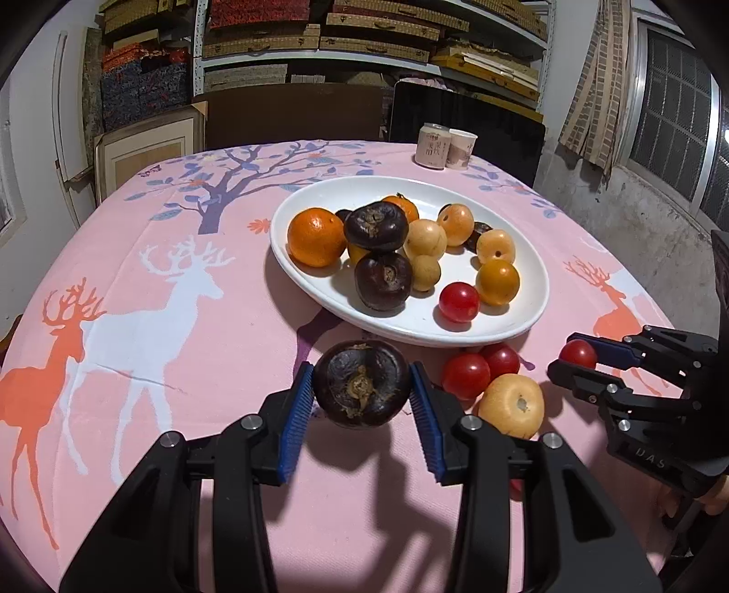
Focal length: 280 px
Ranking point (536, 151) and the dark wrinkled fruit at (362, 382) by depth, the farther comes out as point (536, 151).
As far as I can tell, point (516, 290) is 20.1 cm from the camera.
The Euclidean distance from the dark wrinkled fruit at (362, 382) to point (374, 132) measures 138.0 cm.
From point (516, 290) to point (304, 81) it is 135.2 cm.
The segment joining point (253, 80) and point (432, 356) has a length of 140.0 cm.
The estimated depth of point (253, 80) from the camera is 92.6 cm.
Point (304, 81) is at a depth of 100.1 cm.
